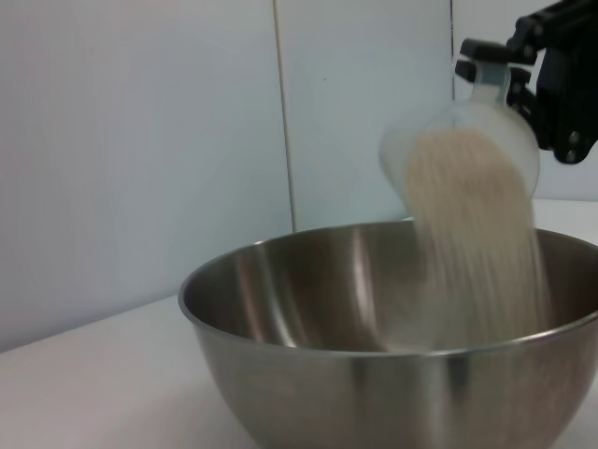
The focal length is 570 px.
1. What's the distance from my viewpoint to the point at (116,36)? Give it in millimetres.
518 mm
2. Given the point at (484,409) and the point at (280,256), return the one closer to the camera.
the point at (484,409)
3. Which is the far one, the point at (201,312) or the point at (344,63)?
the point at (344,63)
